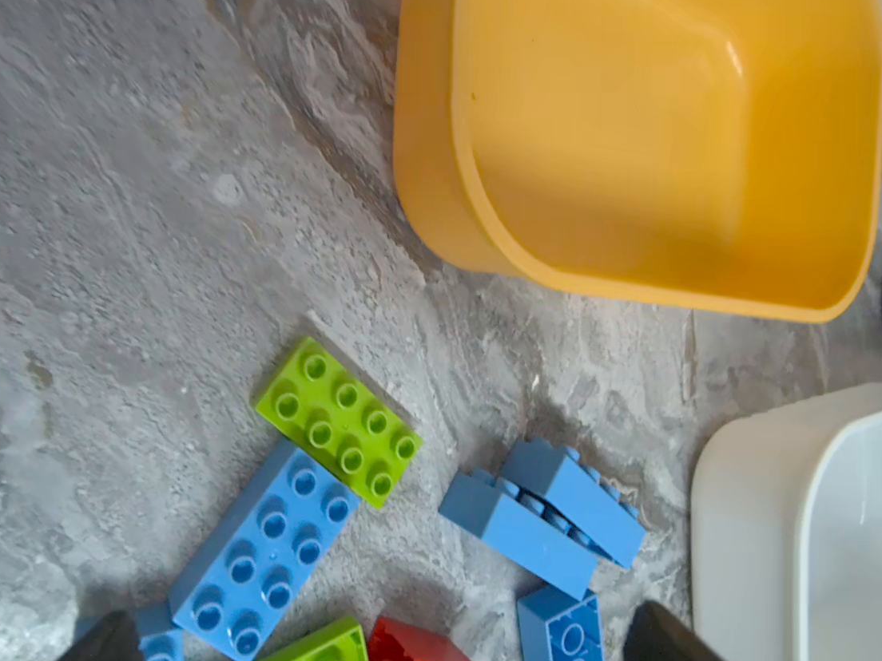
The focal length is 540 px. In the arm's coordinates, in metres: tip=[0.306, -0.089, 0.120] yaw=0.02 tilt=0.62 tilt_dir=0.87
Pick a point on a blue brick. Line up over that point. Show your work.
Blue brick: at (240, 583)
Where the gripper would land: (245, 482)
Offset right in the image ≈ -0.005 m
Offset up in the image ≈ -0.027 m
Image right, in the arm's axes = (cos(yaw), sin(yaw)) = (cos(0.02), sin(0.02)) = (1.000, 0.020)
Image up, in the arm's axes = (-sin(yaw), cos(yaw)) = (-0.020, 1.000)
Move = offset right × image right + offset up × image up = -0.005 × (1.000, 0.020) + (-0.027) × (-0.020, 1.000) = (-0.004, -0.027) m
Target = tip + move = (0.306, -0.089) + (-0.004, -0.027) = (0.302, -0.116) m
Distance to move = √((-0.004)² + (-0.027)²) = 0.027 m
Lined up to begin with (within 0.02 m)? 0.027 ≥ 0.02, so no
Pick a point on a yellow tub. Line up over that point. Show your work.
Yellow tub: at (645, 41)
Where the gripper would land: (245, 482)
Offset right in the image ≈ 0.202 m
Offset up in the image ≈ 0.184 m
Image right, in the arm's axes = (cos(yaw), sin(yaw)) = (cos(0.02), sin(0.02)) = (1.000, 0.020)
Image up, in the arm's axes = (-sin(yaw), cos(yaw)) = (-0.020, 1.000)
Move = offset right × image right + offset up × image up = 0.202 × (1.000, 0.020) + 0.184 × (-0.020, 1.000) = (0.198, 0.188) m
Target = tip + move = (0.306, -0.089) + (0.198, 0.188) = (0.504, 0.099) m
Distance to move = √(0.198² + 0.188²) = 0.273 m
Lined up to begin with (within 0.02 m)? 0.273 ≥ 0.02, so no
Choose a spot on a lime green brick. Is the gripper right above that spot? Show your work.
Lime green brick: at (319, 404)
Where the gripper would land: (245, 482)
Offset right in the image ≈ 0.026 m
Offset up in the image ≈ 0.024 m
Image right, in the arm's axes = (cos(yaw), sin(yaw)) = (cos(0.02), sin(0.02)) = (1.000, 0.020)
Image up, in the arm's axes = (-sin(yaw), cos(yaw)) = (-0.020, 1.000)
Move = offset right × image right + offset up × image up = 0.026 × (1.000, 0.020) + 0.024 × (-0.020, 1.000) = (0.026, 0.025) m
Target = tip + move = (0.306, -0.089) + (0.026, 0.025) = (0.332, -0.064) m
Distance to move = √(0.026² + 0.025²) = 0.036 m
Lined up (within 0.02 m)? 0.036 ≥ 0.02, so no
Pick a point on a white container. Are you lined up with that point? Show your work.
White container: at (852, 490)
Where the gripper would land: (245, 482)
Offset right in the image ≈ 0.429 m
Offset up in the image ≈ -0.062 m
Image right, in the arm's axes = (cos(yaw), sin(yaw)) = (cos(0.02), sin(0.02)) = (1.000, 0.020)
Image up, in the arm's axes = (-sin(yaw), cos(yaw)) = (-0.020, 1.000)
Move = offset right × image right + offset up × image up = 0.429 × (1.000, 0.020) + (-0.062) × (-0.020, 1.000) = (0.430, -0.053) m
Target = tip + move = (0.306, -0.089) + (0.430, -0.053) = (0.736, -0.142) m
Distance to move = √(0.430² + (-0.053)²) = 0.433 m
Lined up (within 0.02 m)? 0.433 ≥ 0.02, so no
